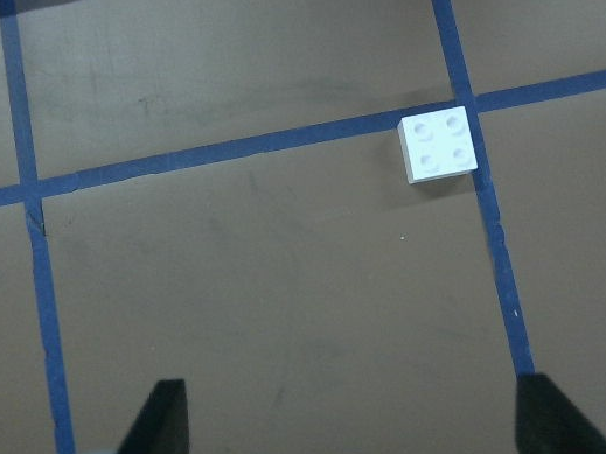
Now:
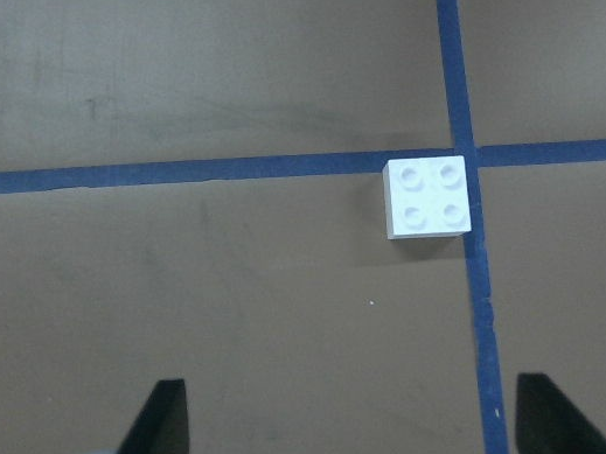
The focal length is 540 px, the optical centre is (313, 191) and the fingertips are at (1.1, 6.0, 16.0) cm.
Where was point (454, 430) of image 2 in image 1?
[482, 331]
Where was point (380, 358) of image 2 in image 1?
[414, 282]
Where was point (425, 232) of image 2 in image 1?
[439, 174]
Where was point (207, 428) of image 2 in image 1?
[283, 353]
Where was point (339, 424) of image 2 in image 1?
[388, 338]
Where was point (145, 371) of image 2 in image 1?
[226, 316]
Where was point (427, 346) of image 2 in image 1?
[452, 266]
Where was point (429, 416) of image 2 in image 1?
[460, 322]
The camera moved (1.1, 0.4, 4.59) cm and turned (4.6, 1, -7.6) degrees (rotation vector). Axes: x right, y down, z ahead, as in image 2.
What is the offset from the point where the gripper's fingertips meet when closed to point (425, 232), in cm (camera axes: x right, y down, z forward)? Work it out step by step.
Same point in image 1: (439, 174)
Lens distortion: small
With the camera's turn undone = (439, 174) rotated by (-4.6, -1, 7.6) degrees = (428, 233)
Disparity in x = 428 - 425 = 3 px, too small to triangulate
Depth by eye ≈ 22.0 cm
Right of the camera = (x - centre x) * depth / focal length = (425 - 313) * 22.0 / 540 = 4.6 cm
Down from the camera = (y - centre y) * depth / focal length = (232 - 191) * 22.0 / 540 = 1.7 cm
Offset = (right, down, depth) - fingertips = (4.6, 1.7, 22.0) - (1.1, 6.0, 16.0) = (3.5, -4.3, 6.0) cm
Between the fingers? no
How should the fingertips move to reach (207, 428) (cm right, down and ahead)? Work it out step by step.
Same point in image 1: (283, 353)
Lens distortion: small
With the camera's turn undone = (283, 353) rotated by (-4.6, -1, 7.6) degrees = (248, 395)
Disparity in x = 248 - 207 = 41 px
Pixels from centre = 248 - 313 = -65 px
Depth = (focal length * move right - pixels from centre * move ahead) / disparity = (540 * 1.1 - (-65) * 4.59) / 41 = (594 - (-298.35)) / 41 = 892.35 / 41 = 21.8 cm
Right of the camera = (x - centre x) * depth / focal length = (207 - 313) * 21.8 / 540 = -4.3 cm
Down from the camera = (y - centre y) * depth / focal length = (428 - 191) * 21.8 / 540 = 9.6 cm
Offset = (right, down, depth) - fingertips = (-4.3, 9.6, 21.8) - (1.1, 6.0, 16.0) = (-5.4, 3.6, 5.8) cm
Between the fingers? no
